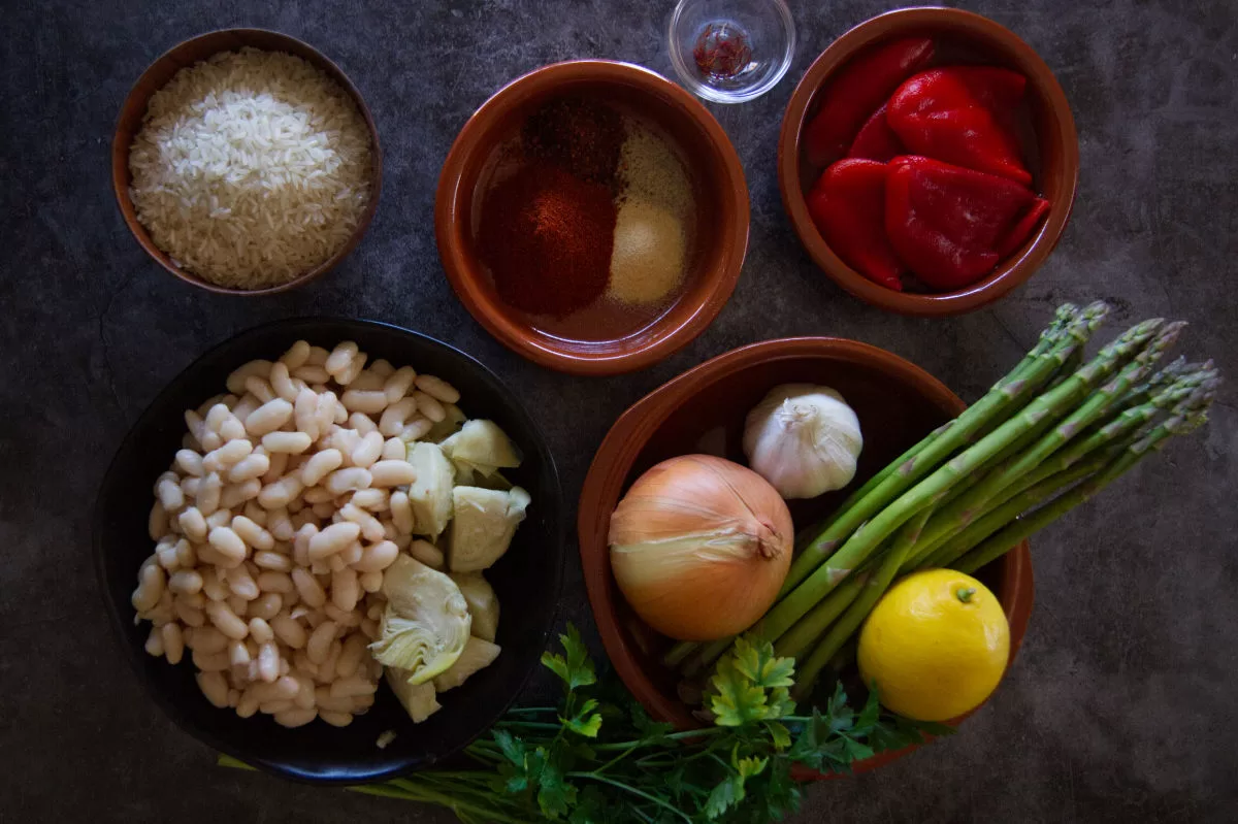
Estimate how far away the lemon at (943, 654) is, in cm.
64.1
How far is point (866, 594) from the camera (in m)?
0.671
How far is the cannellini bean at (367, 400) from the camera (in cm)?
65.5
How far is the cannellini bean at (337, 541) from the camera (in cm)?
62.6
